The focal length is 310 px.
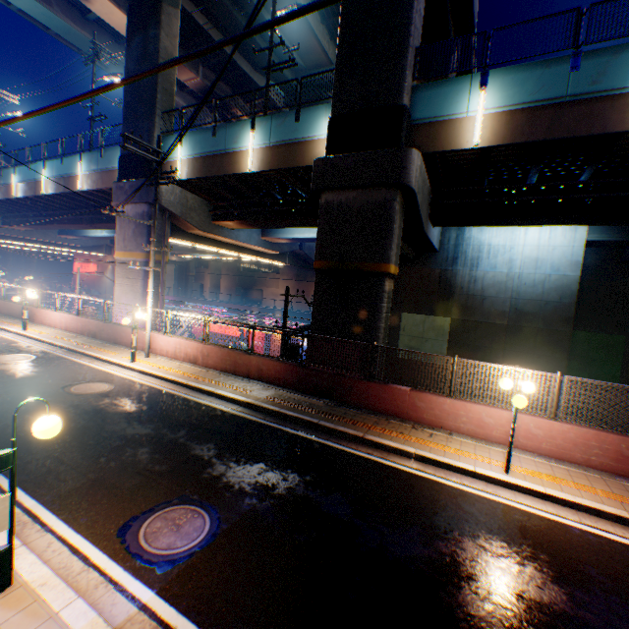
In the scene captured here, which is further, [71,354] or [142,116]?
[142,116]

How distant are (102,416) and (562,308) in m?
21.3

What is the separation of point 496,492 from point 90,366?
15003 mm

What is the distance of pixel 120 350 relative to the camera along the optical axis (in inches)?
615

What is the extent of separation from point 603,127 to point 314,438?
1257 centimetres

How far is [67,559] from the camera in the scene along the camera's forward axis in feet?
14.3

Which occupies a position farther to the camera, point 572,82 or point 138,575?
point 572,82

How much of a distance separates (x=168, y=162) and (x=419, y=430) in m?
18.9

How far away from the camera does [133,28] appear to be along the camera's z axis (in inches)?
716

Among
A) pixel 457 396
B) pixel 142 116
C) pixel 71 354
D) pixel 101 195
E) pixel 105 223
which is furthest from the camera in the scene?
pixel 105 223

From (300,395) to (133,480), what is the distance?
6.09 meters

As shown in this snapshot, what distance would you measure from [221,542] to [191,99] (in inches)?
1718

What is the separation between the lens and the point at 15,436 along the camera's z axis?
11.8 feet

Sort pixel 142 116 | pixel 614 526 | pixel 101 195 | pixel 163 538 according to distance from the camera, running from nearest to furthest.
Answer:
pixel 163 538 → pixel 614 526 → pixel 142 116 → pixel 101 195

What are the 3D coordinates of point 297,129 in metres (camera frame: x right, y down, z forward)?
(-0.78, -8.35, 14.17)

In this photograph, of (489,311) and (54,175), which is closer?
(489,311)

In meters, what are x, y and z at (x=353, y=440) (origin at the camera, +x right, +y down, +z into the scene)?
(1.07, 3.49, 8.69)

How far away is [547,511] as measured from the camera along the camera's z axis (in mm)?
6410

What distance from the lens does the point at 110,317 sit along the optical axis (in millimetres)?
47656

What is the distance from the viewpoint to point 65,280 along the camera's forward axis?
259 feet

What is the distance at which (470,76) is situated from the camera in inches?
433

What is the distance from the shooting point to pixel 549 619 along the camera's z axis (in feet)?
13.6

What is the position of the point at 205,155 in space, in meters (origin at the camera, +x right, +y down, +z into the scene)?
(-5.78, -8.45, 16.75)
